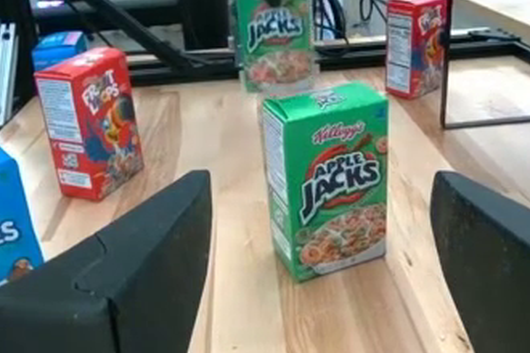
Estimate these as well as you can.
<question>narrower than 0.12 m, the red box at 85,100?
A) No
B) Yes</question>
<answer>B)</answer>
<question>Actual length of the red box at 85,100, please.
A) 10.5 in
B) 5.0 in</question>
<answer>B)</answer>
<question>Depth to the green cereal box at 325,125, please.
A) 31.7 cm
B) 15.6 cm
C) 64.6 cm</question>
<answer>A)</answer>
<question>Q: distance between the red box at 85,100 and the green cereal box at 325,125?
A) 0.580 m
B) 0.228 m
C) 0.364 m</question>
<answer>B)</answer>
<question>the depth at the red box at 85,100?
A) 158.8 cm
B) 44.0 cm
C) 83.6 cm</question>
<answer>B)</answer>
